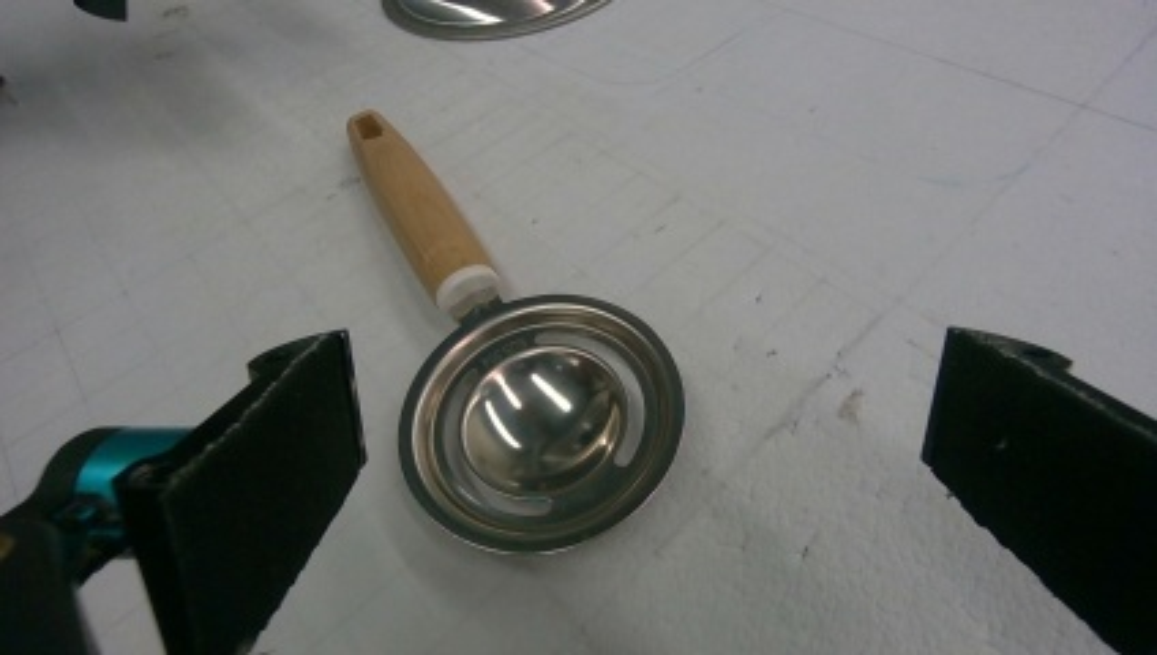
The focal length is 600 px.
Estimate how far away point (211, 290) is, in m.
0.209
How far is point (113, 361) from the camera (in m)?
0.194
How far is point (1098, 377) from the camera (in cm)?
15.2
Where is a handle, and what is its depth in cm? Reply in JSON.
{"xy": [435, 238], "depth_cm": 18.2}
